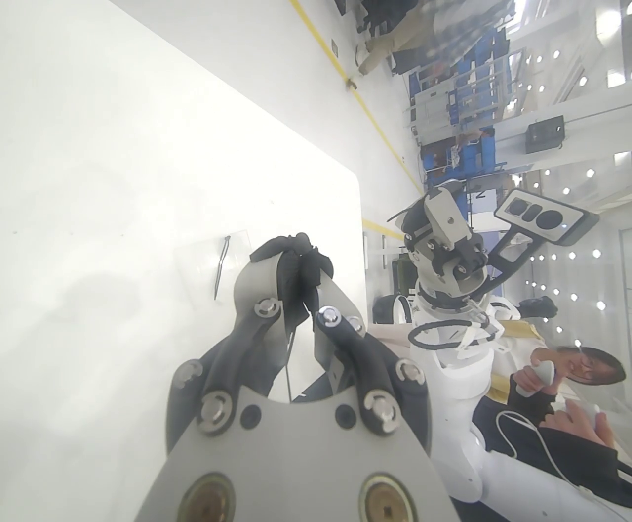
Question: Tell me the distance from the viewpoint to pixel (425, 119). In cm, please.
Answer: 460.0 centimeters

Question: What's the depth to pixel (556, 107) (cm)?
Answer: 488.4 centimeters

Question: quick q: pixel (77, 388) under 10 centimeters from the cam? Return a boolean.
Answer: false

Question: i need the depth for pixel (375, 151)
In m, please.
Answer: 2.980 meters

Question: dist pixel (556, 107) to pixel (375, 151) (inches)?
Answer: 211.3 inches

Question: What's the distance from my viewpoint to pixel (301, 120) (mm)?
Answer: 1698 millimeters

